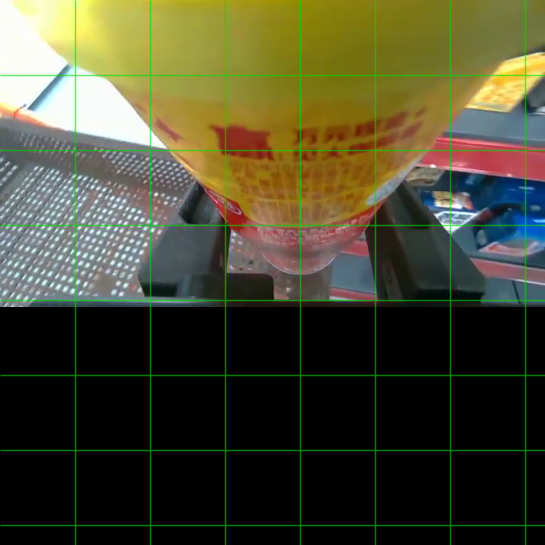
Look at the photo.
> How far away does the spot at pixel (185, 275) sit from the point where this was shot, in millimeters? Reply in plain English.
The camera is 65 millimetres from the spot at pixel (185, 275).
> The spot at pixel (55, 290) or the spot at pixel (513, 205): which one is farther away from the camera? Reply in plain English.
That would be the spot at pixel (513, 205).
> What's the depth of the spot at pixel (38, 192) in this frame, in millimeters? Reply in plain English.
413 millimetres from the camera.
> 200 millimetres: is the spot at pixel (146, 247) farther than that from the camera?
yes
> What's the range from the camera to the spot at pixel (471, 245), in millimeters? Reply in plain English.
I'd say 641 millimetres.
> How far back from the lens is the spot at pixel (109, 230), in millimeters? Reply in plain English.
Close to 391 millimetres.
